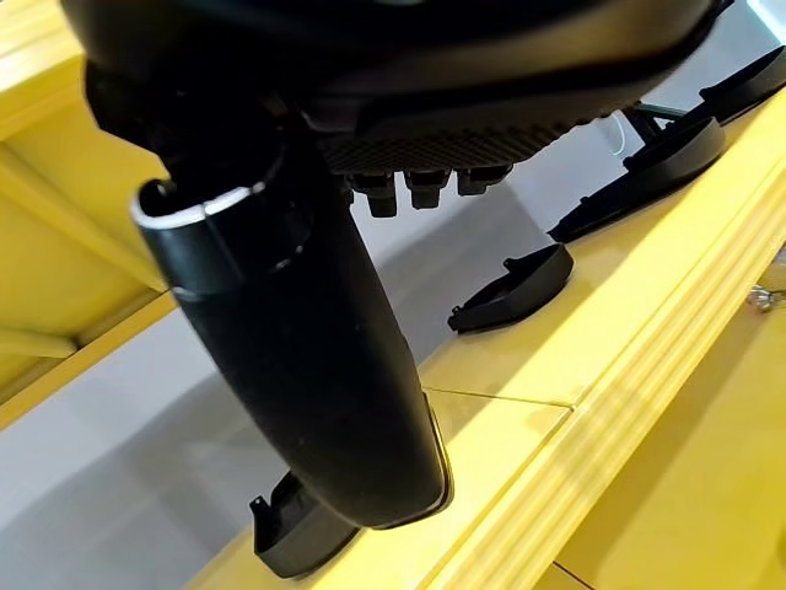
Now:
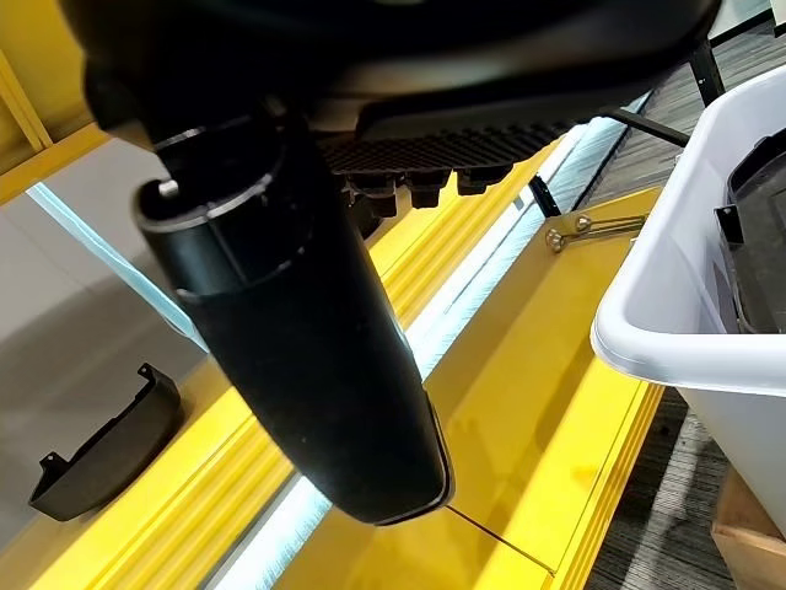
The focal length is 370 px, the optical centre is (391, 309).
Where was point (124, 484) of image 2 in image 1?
[339, 547]
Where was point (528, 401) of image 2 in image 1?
[762, 504]
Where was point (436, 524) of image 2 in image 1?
out of view
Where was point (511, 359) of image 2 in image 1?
[724, 445]
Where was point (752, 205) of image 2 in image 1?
out of view
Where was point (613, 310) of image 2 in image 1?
out of view
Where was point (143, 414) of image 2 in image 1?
hidden
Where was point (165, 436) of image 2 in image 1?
hidden
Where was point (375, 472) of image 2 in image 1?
on the gripper
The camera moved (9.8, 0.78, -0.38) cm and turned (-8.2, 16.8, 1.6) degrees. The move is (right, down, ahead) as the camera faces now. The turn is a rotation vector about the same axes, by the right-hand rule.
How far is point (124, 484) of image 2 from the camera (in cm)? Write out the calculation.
Same point in image 1: (339, 547)
Lens distortion: small
With the camera's turn undone = (339, 547) rotated by (8.2, -16.8, -1.6) degrees = (236, 496)
Shift in x = 236 - 124 = 112 px
Pixels from centre = 236 - 391 = -155 px
Depth = (focal length * move right - pixels from centre * move ahead) / shift = (370 * 9.8 - (-155) * (-0.38)) / 112 = (3626 - 58.9) / 112 = 3567.1 / 112 = 31.8 cm
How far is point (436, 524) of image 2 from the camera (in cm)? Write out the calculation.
Same point in image 1: out of view, so can't triangulate
Estimated depth: about 58.1 cm
